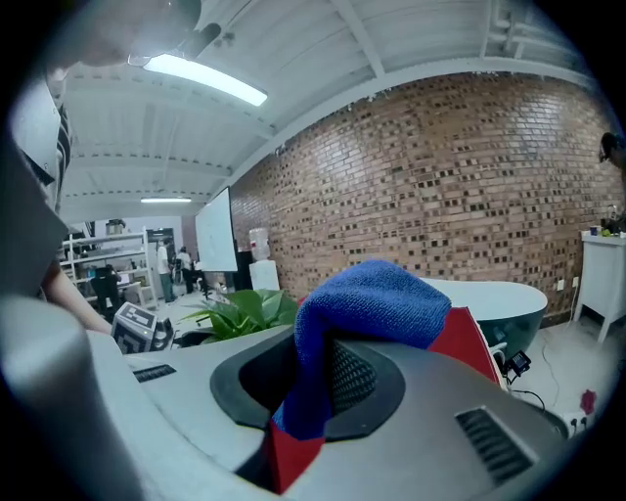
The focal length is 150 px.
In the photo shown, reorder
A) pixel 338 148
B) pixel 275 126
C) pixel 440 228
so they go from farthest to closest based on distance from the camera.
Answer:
pixel 275 126 → pixel 338 148 → pixel 440 228

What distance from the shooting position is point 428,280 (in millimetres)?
1057

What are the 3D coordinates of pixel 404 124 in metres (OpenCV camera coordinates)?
(0.904, -1.216, 1.029)

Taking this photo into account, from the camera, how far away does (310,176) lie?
5.659ft

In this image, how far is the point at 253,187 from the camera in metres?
2.454

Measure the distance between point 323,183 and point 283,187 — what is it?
0.681 metres

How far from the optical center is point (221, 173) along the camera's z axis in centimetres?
285.6

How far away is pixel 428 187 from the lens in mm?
1020

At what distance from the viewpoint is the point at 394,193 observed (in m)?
1.203

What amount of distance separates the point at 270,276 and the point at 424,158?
2.263 m

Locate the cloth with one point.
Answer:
(378, 302)

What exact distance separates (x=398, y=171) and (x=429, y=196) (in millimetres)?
360

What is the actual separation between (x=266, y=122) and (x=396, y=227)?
8.188 feet

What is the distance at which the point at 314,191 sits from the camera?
171.2 centimetres

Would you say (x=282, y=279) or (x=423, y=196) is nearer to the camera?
(x=423, y=196)

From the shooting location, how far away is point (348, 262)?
61.04 inches

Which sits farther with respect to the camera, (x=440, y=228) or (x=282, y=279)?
(x=282, y=279)

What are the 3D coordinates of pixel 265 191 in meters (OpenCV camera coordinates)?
(-0.753, -0.963, 2.269)
